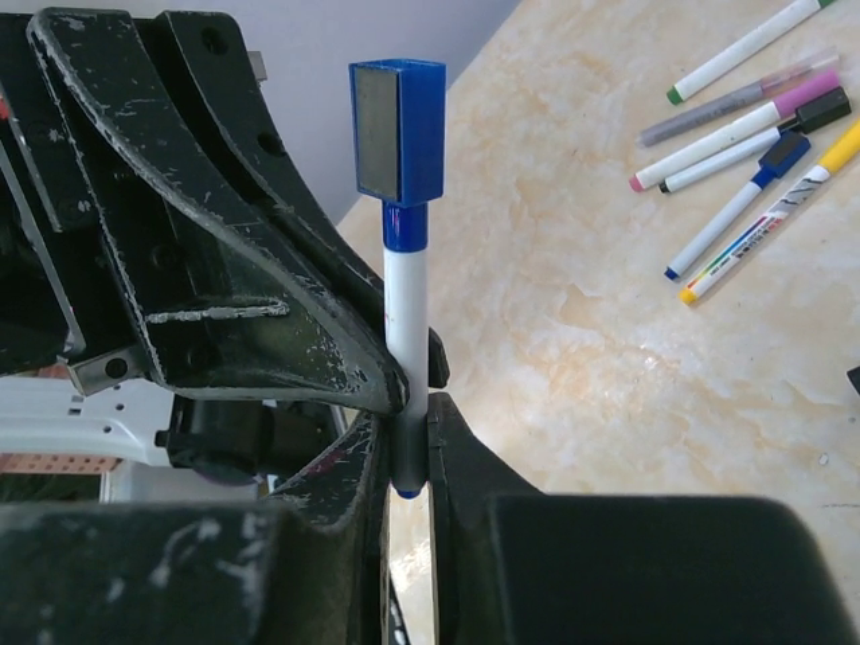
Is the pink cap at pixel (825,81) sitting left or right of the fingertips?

Right.

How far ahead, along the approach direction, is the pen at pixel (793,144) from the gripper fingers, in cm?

18.7 cm.

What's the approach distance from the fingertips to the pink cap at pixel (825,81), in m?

0.214 m.

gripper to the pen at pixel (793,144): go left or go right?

Right.

